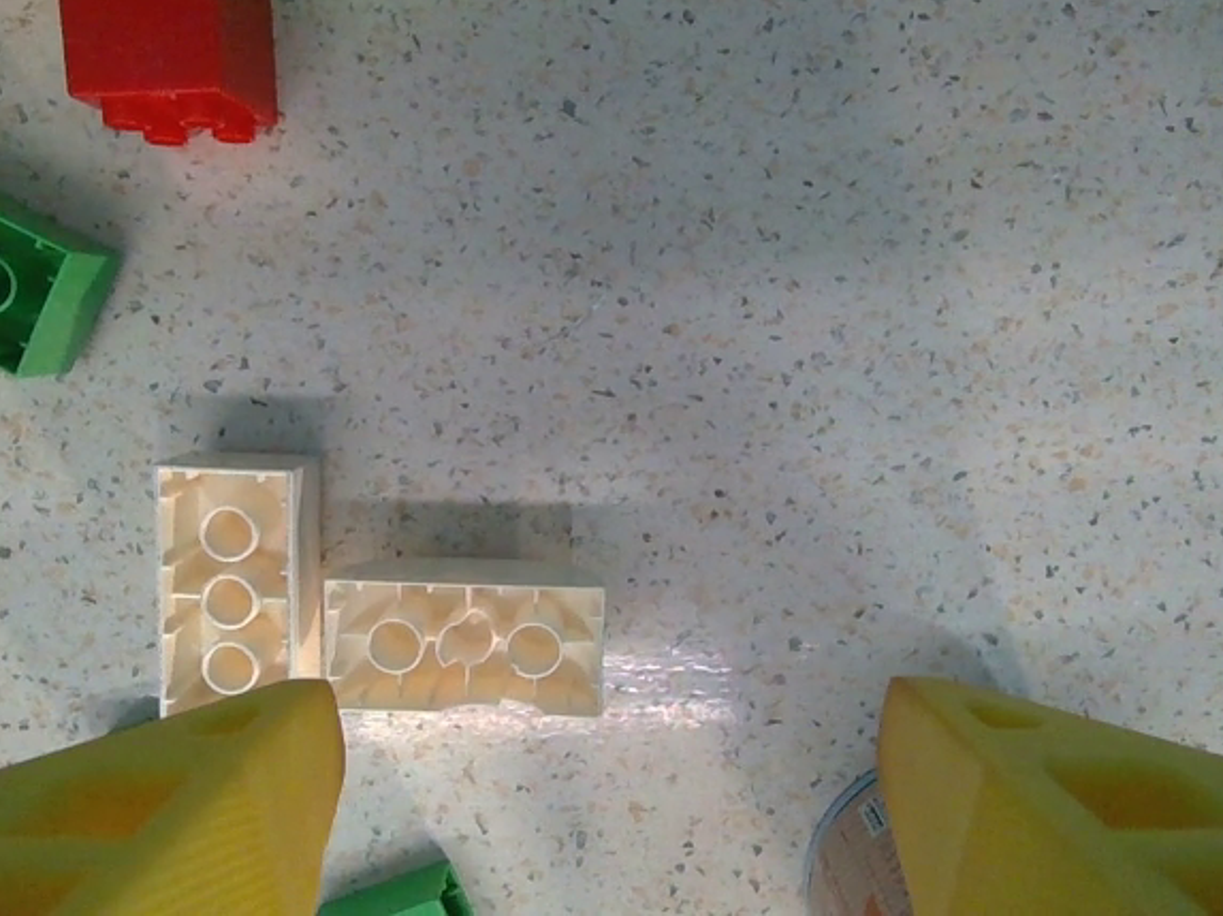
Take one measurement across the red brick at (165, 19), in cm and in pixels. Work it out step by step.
Real span ≈ 4.3 cm
Endpoints: (63, 27), (269, 11)
Apparent span = √((269 − 63)² + (27 − 11)²) = 207 px
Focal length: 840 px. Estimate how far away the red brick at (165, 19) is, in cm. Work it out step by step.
Distance = focal length × real span ÷ apparent span = 840 × 4.3 ÷ 207 = 17.4 cm
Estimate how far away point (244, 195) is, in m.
0.201
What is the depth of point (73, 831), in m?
0.069
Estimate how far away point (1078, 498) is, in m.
0.209
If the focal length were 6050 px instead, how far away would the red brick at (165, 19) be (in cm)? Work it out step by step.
Distance = focal length × real span ÷ apparent span = 6050 × 4.3 ÷ 207 = 125.7 cm
